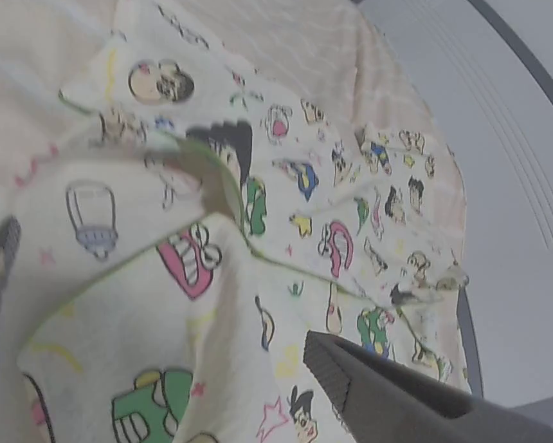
depth from camera for the point at (321, 185)
No need to be exact. Reply in plain English.
The camera is 327 mm from the point at (321, 185).

Find how much deeper the point at (298, 226) is than the point at (128, 60) in this image. No need to be exact. Reply in plain English.
About 87 mm further away.

How far is the point at (65, 68) from me, looking through this camera? No need to be exact. Reply in plain English.
Looks like 149 mm.

Estimate depth: the point at (55, 213). No need to be exact. Reply in plain English.
121 mm or so.

What's the range from the camera to the point at (127, 362)? No need to be exact. Reply in plain English.
Its depth is about 124 mm.

I want to know how far the point at (316, 91) is from the camera. No need to be exact. Reply in plain English.
Around 478 mm.

